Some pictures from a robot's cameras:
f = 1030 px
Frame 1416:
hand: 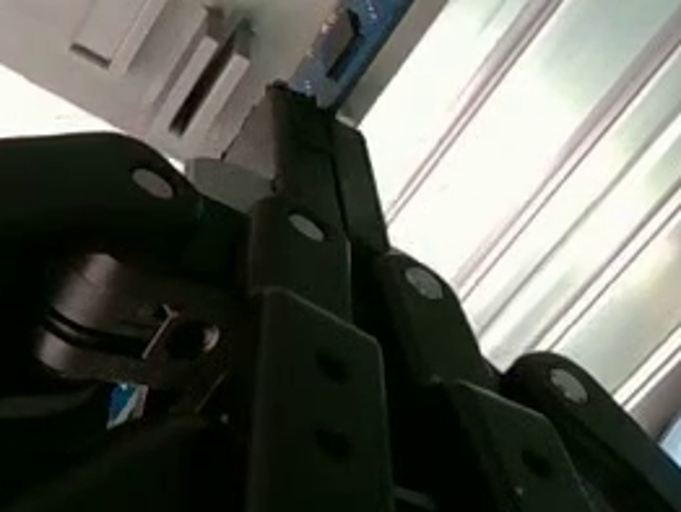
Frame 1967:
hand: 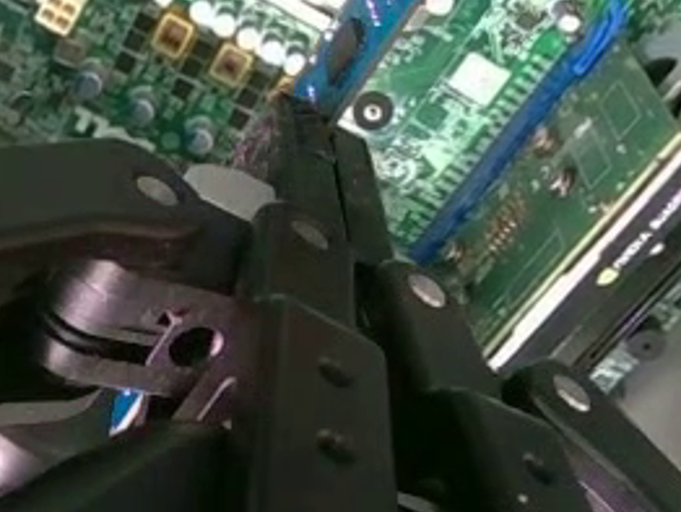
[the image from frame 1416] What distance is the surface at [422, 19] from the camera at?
The surface at [422, 19] appears at a camera distance of 0.313 m.
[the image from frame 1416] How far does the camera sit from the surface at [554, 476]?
The distance between the lens and the surface at [554, 476] is 0.097 m.
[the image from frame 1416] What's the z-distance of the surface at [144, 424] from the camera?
The image puts the surface at [144, 424] at a depth of 0.086 m.
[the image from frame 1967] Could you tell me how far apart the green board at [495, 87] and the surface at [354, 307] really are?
Between the green board at [495, 87] and the surface at [354, 307], the distance is 0.187 m.
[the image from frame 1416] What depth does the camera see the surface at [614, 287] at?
The surface at [614, 287] is at a depth of 0.370 m.
